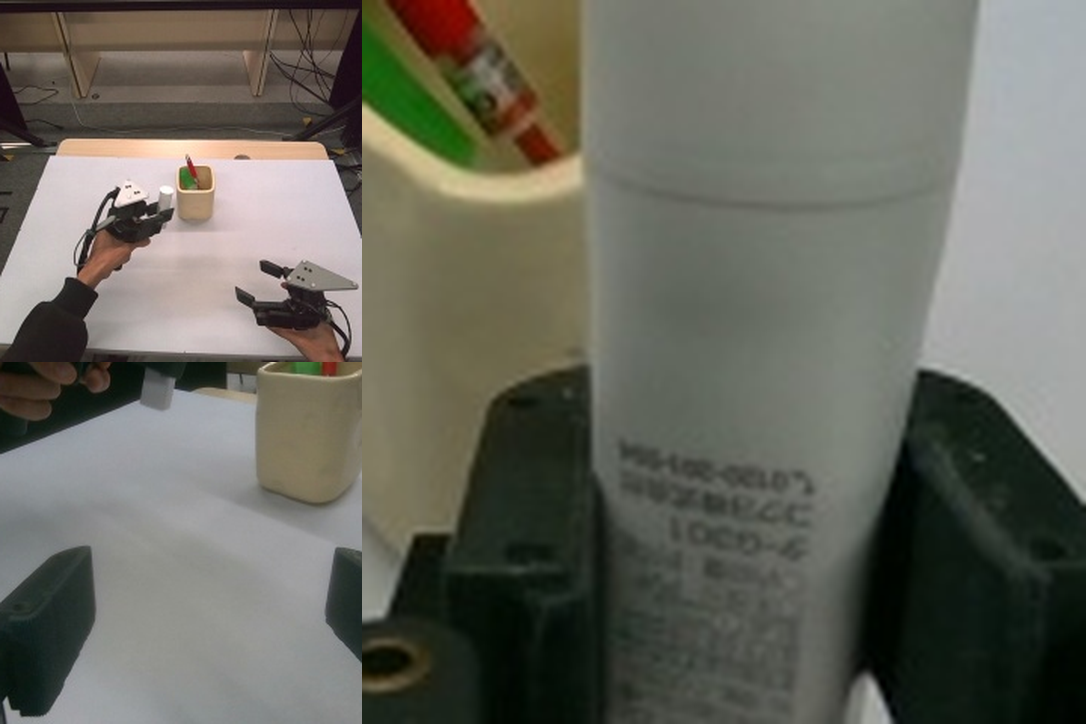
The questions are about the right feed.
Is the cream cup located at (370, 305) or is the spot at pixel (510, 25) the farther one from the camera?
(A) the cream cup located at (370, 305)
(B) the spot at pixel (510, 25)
B
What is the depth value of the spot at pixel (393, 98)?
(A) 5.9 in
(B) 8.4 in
B
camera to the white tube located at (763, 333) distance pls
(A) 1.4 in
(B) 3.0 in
B
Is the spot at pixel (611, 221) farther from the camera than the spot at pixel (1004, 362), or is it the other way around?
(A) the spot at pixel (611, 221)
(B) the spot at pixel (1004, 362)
B
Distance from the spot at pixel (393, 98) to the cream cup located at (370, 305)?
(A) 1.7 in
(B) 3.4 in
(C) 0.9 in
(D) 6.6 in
A
